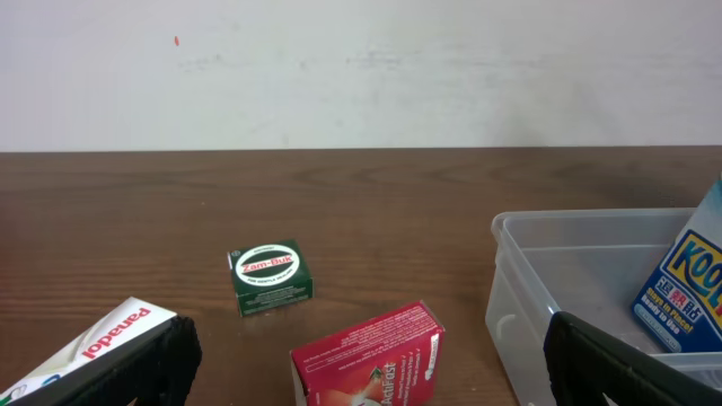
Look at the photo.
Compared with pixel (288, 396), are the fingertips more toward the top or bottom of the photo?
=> The fingertips are closer to the top edge than pixel (288, 396).
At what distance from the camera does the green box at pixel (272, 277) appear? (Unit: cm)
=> Along the camera's viewing axis, the green box at pixel (272, 277) is 31.3 cm out.
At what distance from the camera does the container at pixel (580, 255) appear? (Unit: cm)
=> Along the camera's viewing axis, the container at pixel (580, 255) is 28.8 cm out.
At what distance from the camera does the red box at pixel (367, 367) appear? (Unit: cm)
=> Along the camera's viewing axis, the red box at pixel (367, 367) is 19.5 cm out.
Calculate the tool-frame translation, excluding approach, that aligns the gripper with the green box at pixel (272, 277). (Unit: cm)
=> To line the gripper up with the green box at pixel (272, 277) in its own frame, it should move 7.8 cm to the left and 12.3 cm down.
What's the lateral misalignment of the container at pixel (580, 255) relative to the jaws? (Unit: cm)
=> The lateral move that lines the hand up with the container at pixel (580, 255) is 17.2 cm to the right.
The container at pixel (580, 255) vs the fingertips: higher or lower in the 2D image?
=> In the 2D image, the container at pixel (580, 255) appears higher than the fingertips.
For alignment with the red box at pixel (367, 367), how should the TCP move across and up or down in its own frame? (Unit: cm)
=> The sideways and vertical offset from the gripper's axis to the red box at pixel (367, 367) is 0.2 cm to the right and 9.2 cm down.
